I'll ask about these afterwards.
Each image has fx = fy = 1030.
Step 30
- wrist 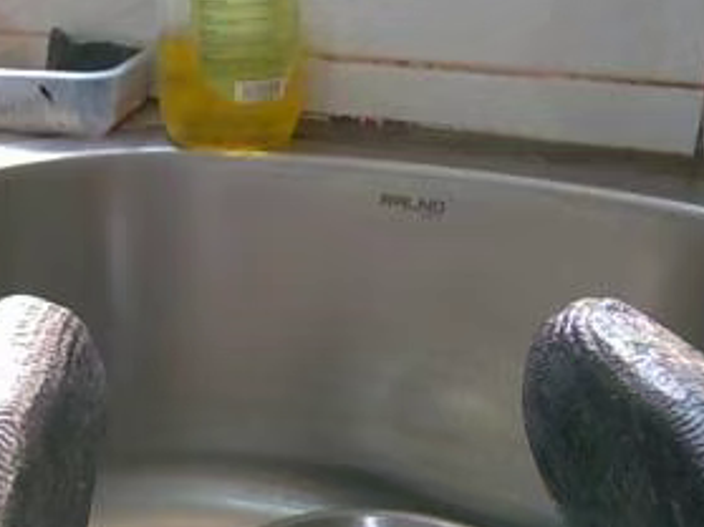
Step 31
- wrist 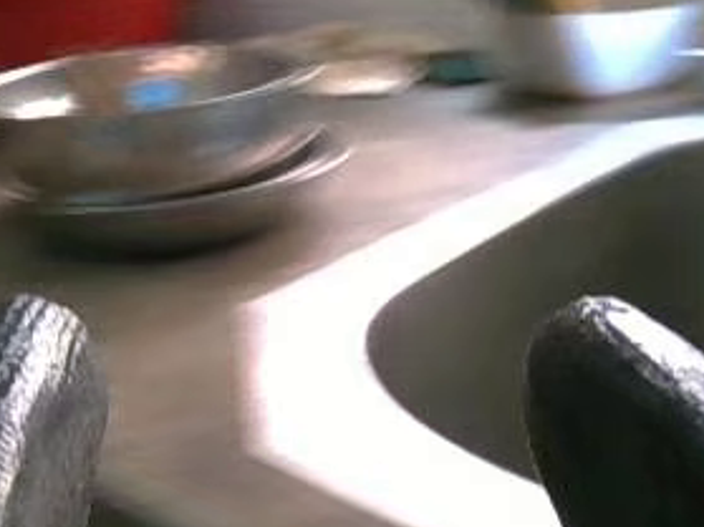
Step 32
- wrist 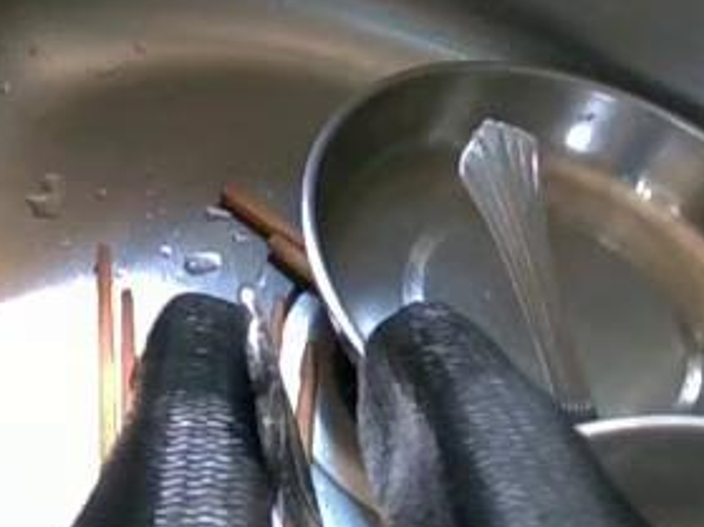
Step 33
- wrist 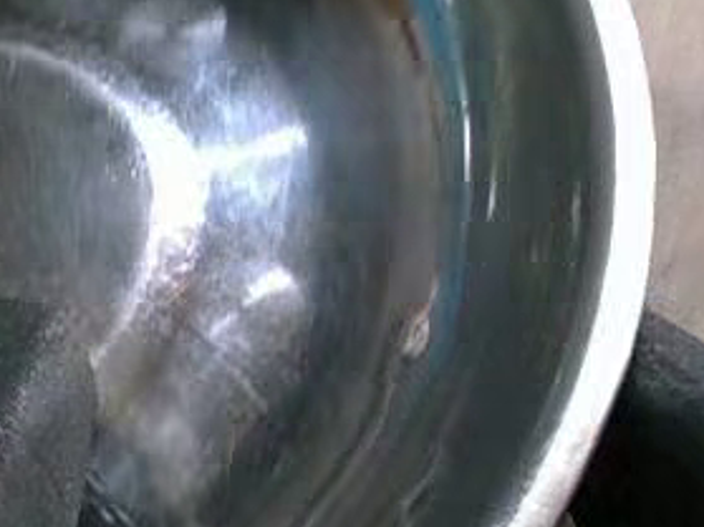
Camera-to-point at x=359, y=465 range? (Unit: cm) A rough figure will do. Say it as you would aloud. Eleven centimetres.
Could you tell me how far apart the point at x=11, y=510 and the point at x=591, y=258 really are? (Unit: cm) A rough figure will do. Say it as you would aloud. Five centimetres.
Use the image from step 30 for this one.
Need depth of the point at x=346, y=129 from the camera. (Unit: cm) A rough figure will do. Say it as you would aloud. Fifty-two centimetres.
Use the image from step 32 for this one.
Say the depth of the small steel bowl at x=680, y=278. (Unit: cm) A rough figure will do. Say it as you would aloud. Thirty-five centimetres.
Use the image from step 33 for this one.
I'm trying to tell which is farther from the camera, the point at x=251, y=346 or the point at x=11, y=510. The point at x=251, y=346.
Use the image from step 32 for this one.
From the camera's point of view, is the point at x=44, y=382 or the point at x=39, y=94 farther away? The point at x=39, y=94.
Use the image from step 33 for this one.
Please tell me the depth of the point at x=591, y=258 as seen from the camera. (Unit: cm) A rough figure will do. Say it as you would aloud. Nine centimetres.
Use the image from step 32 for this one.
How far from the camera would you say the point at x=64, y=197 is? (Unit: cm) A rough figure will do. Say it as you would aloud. Thirty-two centimetres.
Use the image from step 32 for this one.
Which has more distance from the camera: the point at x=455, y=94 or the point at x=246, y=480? The point at x=455, y=94.
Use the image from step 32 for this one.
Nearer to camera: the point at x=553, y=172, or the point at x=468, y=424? The point at x=468, y=424.
